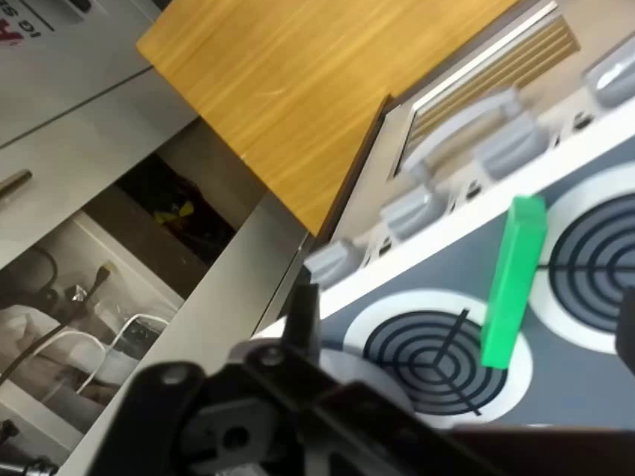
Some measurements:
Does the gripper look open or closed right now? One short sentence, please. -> It looks open, with dark parts at the bottom and right edges and a gap between them.
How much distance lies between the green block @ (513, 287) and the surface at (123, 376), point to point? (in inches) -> 28.5in
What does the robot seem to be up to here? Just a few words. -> Probably picking up or placing a block
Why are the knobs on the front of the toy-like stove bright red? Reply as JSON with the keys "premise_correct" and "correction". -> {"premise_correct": false, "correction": "The knobs on the stove are grey, not bright red."}
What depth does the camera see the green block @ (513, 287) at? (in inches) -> 10.4in
